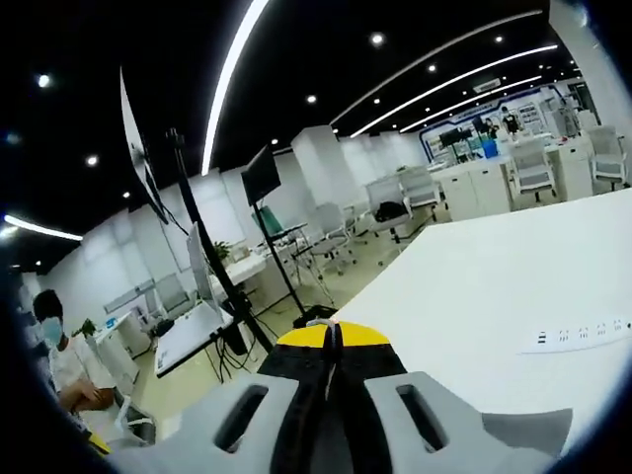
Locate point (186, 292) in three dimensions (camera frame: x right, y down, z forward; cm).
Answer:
(-228.1, 102.5, 272.3)

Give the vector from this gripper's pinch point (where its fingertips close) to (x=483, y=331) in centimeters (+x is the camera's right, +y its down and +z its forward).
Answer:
(25.1, 11.5, 11.8)

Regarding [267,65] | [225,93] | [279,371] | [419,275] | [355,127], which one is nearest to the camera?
[279,371]

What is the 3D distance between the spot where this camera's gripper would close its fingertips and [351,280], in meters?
2.480

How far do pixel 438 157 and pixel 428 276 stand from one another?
5.339 meters

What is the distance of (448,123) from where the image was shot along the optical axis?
4.227m

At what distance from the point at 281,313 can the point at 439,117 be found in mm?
5714

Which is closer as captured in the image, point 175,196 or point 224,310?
point 224,310

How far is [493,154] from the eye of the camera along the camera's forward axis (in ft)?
6.903

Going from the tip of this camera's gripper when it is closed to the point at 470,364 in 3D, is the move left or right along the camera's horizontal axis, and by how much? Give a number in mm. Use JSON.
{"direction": "right", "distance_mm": 200}

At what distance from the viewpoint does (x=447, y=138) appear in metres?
4.351

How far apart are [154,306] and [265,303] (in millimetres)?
1980

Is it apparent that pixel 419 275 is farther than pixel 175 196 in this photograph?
No

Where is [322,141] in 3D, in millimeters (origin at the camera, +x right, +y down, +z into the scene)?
(-92, -1859, 4152)

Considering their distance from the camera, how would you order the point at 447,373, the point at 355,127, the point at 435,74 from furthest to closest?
the point at 355,127
the point at 435,74
the point at 447,373

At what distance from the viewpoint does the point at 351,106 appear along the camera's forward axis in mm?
3781

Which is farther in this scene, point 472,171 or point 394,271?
point 472,171

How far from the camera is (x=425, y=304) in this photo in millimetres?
403

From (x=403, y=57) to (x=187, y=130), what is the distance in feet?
12.513

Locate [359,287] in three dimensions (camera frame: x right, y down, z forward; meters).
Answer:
(0.368, 0.645, 2.242)

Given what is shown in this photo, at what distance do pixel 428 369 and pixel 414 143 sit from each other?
19.040ft

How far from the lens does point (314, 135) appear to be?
4.090 meters

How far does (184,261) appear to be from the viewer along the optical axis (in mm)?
3596

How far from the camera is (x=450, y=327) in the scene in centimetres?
30.1

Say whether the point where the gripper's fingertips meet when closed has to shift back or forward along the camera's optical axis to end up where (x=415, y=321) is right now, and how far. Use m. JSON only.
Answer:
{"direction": "forward", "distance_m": 0.241}

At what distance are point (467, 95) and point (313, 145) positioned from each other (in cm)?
453.0

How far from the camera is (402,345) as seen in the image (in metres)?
0.323
